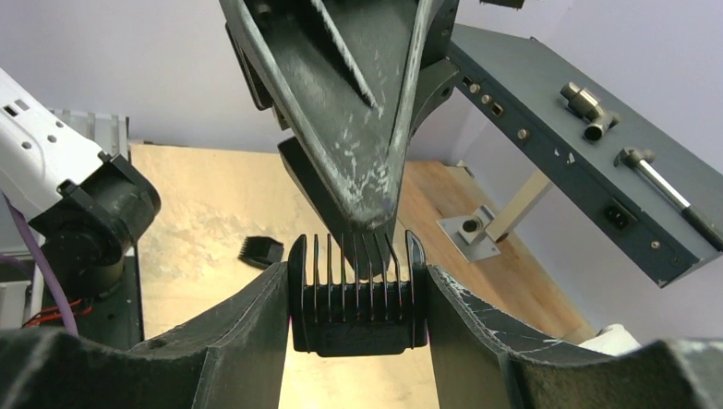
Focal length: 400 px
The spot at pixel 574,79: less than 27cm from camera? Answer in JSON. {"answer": false}
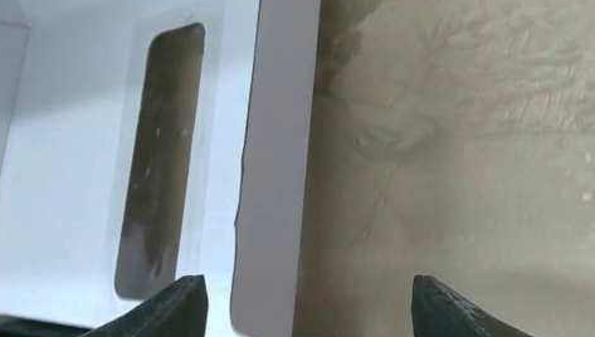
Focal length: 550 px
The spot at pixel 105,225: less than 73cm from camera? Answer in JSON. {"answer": true}
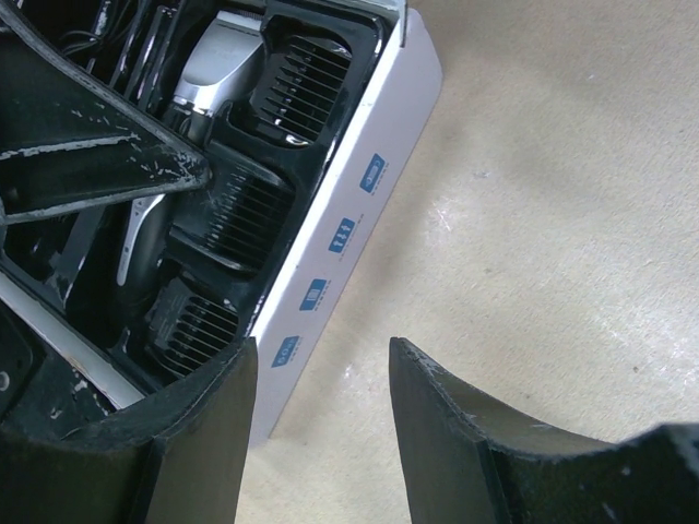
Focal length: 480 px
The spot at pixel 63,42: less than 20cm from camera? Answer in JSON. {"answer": false}
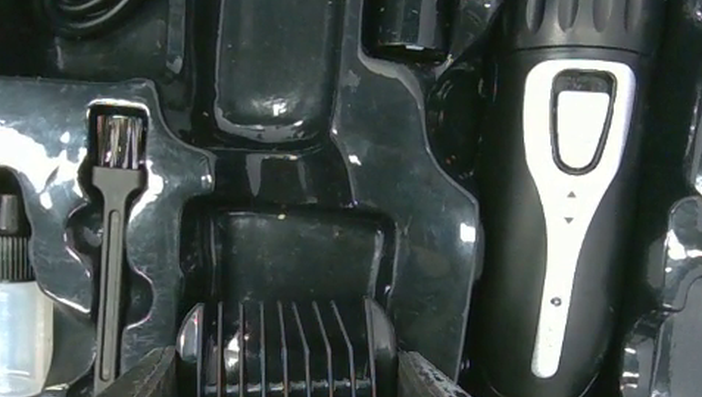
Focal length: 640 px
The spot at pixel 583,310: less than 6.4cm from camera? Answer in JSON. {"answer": false}
